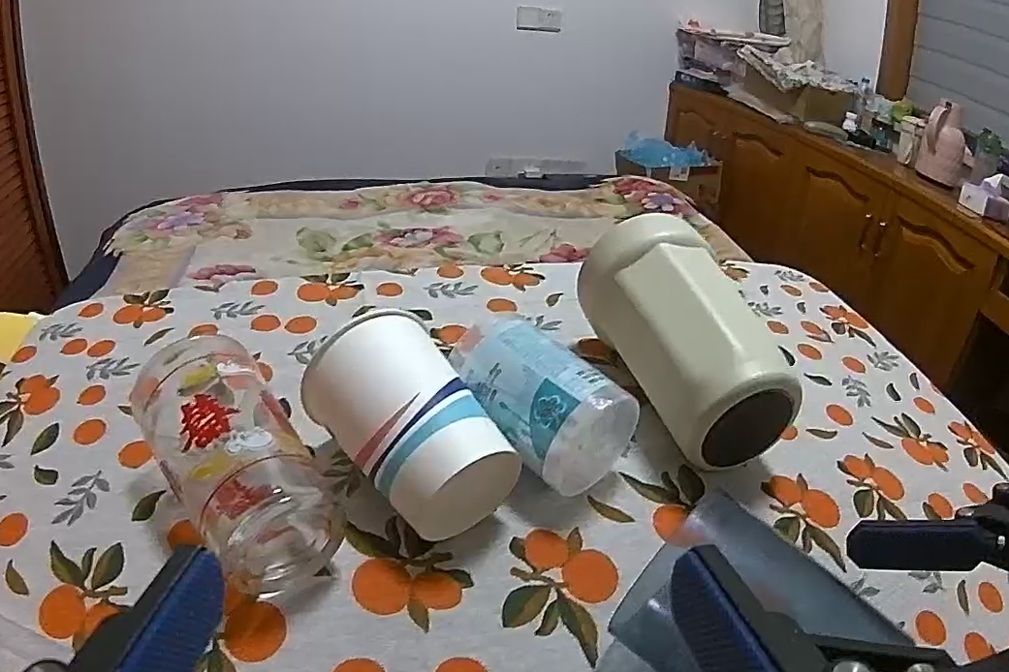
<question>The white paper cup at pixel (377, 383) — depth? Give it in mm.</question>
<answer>Around 241 mm.</answer>
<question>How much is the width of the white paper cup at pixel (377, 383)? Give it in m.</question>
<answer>Around 0.055 m.</answer>
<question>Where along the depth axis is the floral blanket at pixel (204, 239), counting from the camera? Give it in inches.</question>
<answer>Around 43.0 in.</answer>
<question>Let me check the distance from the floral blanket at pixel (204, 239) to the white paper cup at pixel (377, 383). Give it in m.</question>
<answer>Around 1.013 m.</answer>
